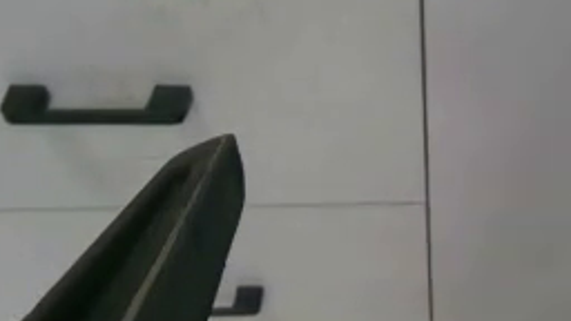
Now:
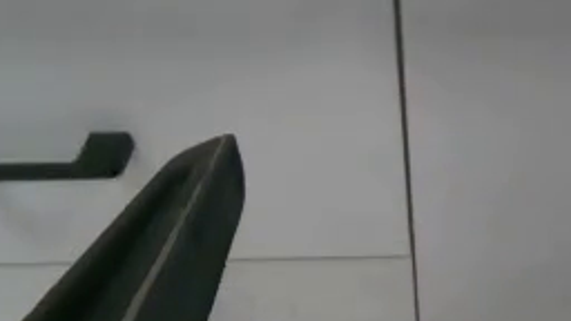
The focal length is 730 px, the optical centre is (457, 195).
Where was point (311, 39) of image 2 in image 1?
out of view
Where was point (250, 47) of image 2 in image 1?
out of view
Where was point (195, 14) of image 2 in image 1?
out of view
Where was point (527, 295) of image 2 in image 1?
out of view
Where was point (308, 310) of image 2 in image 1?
[287, 16]
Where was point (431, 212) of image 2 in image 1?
out of view
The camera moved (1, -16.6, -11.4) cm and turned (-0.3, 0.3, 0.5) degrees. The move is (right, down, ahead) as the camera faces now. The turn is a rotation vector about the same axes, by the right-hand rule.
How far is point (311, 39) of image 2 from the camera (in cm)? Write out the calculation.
Same point in image 1: out of view, so can't triangulate
Depth ≈ 30.3 cm
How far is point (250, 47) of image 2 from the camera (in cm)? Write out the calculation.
Same point in image 1: out of view, so can't triangulate
Depth ≈ 30.4 cm
